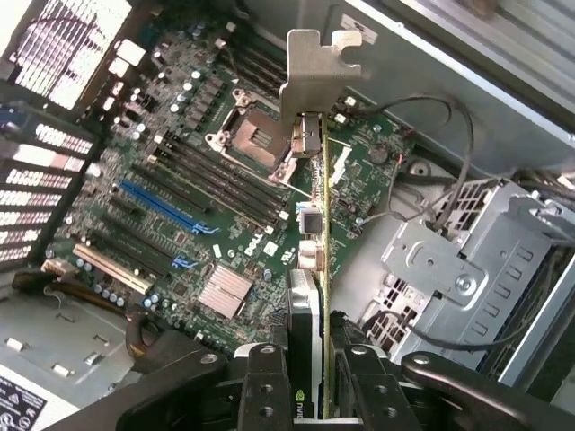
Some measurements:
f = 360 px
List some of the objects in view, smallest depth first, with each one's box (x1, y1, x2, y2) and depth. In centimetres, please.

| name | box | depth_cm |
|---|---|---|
| black cable | [518, 180, 575, 201] | 27.8 |
| black cable | [535, 171, 564, 188] | 29.6 |
| black cable | [433, 103, 475, 231] | 29.9 |
| black cable | [12, 270, 125, 317] | 30.7 |
| black cable | [125, 313, 149, 358] | 30.8 |
| black cable | [347, 93, 454, 128] | 34.1 |
| silver heatsink | [199, 265, 252, 319] | 36.9 |
| green motherboard | [49, 17, 414, 352] | 37.5 |
| black cable | [396, 172, 456, 186] | 39.4 |
| black cable | [395, 182, 436, 222] | 39.7 |

